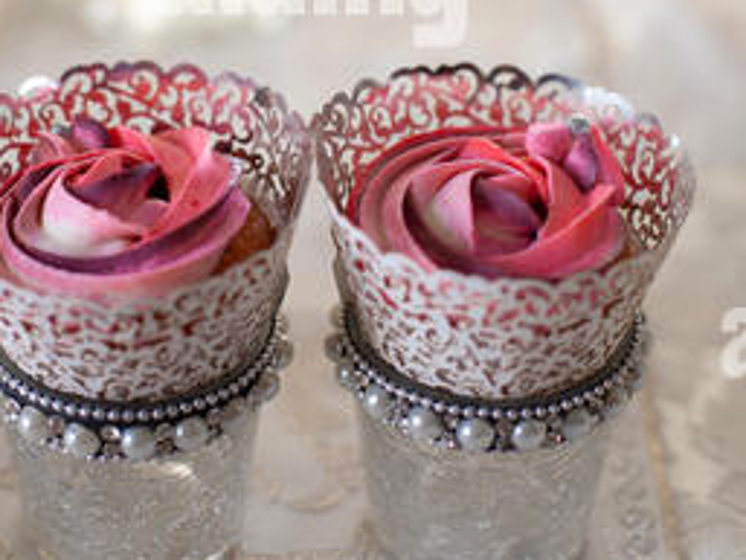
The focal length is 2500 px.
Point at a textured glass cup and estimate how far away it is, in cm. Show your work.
Pixel: (480, 509)
Opposite edges: (370, 497), (587, 517)
Apparent span = √((587 − 370)² + (517 − 497)²) = 218 px
True span ≈ 4.8 cm
Depth = focal length × true span ÷ apparent span = 2500 × 4.8 ÷ 218 = 55.0 cm
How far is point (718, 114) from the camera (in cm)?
74.2
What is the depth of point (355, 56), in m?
0.781
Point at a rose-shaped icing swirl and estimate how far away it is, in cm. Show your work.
Pixel: (497, 201)
Opposite edges: (352, 201), (622, 198)
Apparent span = √((622 − 352)² + (201 − 198)²) = 270 px
True span ≈ 5.8 cm
Depth = focal length × true span ÷ apparent span = 2500 × 5.8 ÷ 270 = 53.7 cm
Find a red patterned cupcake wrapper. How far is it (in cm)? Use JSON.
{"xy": [129, 326], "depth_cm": 51.6}
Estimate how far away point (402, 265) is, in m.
0.515
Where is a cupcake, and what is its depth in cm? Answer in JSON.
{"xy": [494, 303], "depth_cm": 51.3}
